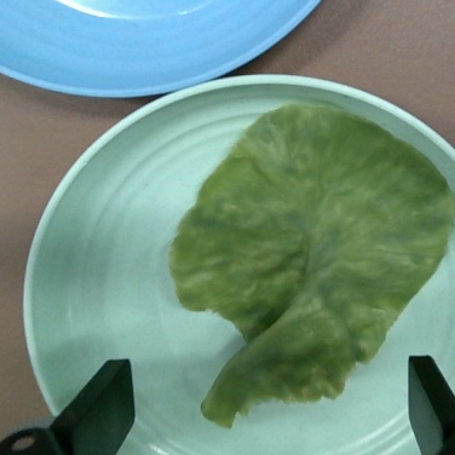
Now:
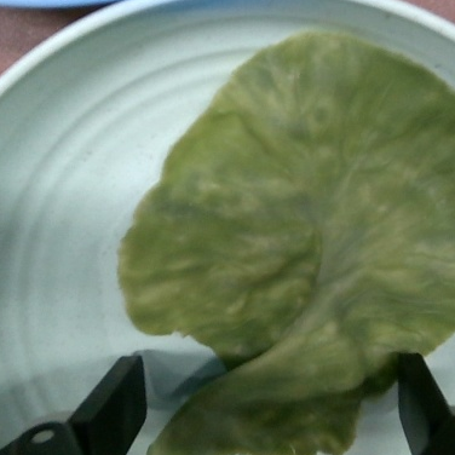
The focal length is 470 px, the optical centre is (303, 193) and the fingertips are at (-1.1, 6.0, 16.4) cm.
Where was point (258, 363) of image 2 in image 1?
[270, 330]
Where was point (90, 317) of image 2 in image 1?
[146, 299]
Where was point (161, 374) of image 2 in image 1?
[198, 340]
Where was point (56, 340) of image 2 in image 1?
[122, 316]
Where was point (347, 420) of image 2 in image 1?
[338, 371]
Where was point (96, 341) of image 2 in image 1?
[150, 316]
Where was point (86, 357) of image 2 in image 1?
[143, 328]
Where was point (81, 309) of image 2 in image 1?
[140, 293]
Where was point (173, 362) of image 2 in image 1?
[207, 331]
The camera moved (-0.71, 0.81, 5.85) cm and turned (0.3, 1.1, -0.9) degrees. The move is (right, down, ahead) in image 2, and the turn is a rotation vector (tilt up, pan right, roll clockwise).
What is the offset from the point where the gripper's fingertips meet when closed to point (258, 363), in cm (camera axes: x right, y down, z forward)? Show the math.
Match in image 1: (270, 330)
Lens distortion: small
Without the rotation = (270, 330) rotated by (-0.3, -1.1, 0.9) degrees = (259, 332)
Shift in y = 332 - 363 = -31 px
Pixels from centre = 332 - 193 = 139 px
Depth = (focal length · move down - pixels from centre · move ahead) / shift = (470 · 0.81 - 139 · 5.85) / (-31) = (380.7 - 813.15) / (-31) = -432.45 / (-31) = 13.9 cm
Right of the camera = (x - centre x) · depth / focal length = (258 - 303) · 13.9 / 470 = -1.3 cm
Down from the camera = (y - centre y) · depth / focal length = (363 - 193) · 13.9 / 470 = 5.0 cm
From the fingertips = (right, down, depth) - fingertips = (-1.3, 5.0, 13.9) - (-1.1, 6.0, 16.4) = (-0.2, -1.0, -2.5) cm
Between the fingers? maybe
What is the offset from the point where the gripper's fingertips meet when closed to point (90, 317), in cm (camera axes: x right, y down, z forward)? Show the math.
Match in image 1: (146, 299)
Lens distortion: small
Without the rotation = (146, 299) rotated by (-0.3, -1.1, 0.9) degrees = (134, 300)
Shift in x = 134 - 90 = 44 px
Pixels from centre = 134 - 303 = -169 px
Depth = (focal length · move right - pixels from centre · move ahead) / shift = (470 · (-0.71) - (-169) · 5.85) / 44 = (-333.7 - (-988.65)) / 44 = 654.95 / 44 = 14.9 cm
Right of the camera = (x - centre x) · depth / focal length = (90 - 303) · 14.9 / 470 = -6.8 cm
Down from the camera = (y - centre y) · depth / focal length = (317 - 193) · 14.9 / 470 = 3.9 cm
From the fingertips = (right, down, depth) - fingertips = (-6.8, 3.9, 14.9) - (-1.1, 6.0, 16.4) = (-5.7, -2.1, -1.5) cm
Between the fingers? no
